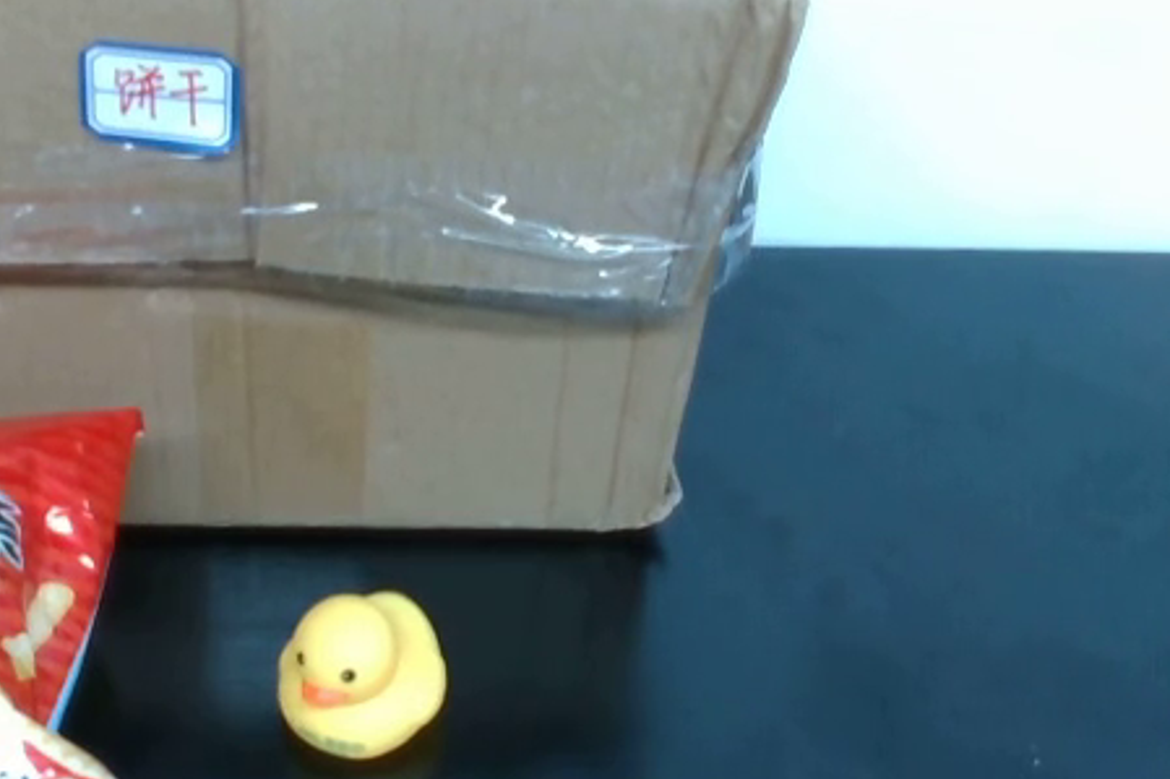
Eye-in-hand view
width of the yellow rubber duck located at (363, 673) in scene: 1.8 inches.
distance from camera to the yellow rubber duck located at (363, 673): 16.6 inches.
